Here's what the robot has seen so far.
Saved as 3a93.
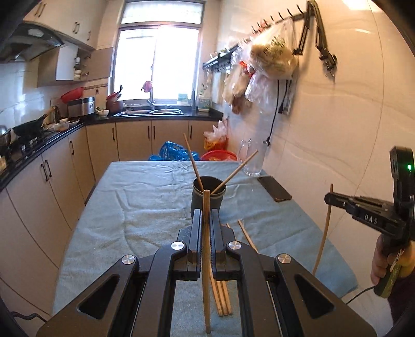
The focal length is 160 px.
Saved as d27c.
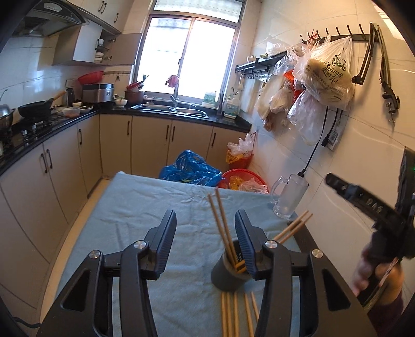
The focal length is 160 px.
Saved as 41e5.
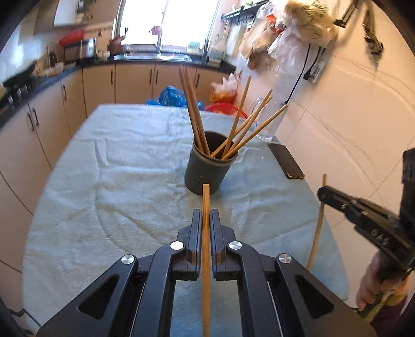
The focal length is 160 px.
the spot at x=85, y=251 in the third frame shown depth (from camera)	17 cm
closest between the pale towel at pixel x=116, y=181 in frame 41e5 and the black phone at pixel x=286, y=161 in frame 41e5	the pale towel
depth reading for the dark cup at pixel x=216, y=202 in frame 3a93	37 cm
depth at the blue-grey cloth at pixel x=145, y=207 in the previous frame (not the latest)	43 cm
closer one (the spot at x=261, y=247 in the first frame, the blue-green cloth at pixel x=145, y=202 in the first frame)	the spot at x=261, y=247 in the first frame
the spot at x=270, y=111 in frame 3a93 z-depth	77 cm
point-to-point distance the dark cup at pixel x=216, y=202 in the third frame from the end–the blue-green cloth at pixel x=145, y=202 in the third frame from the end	22 cm
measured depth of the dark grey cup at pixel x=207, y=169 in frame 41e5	26 cm
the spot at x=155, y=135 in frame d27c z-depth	136 cm
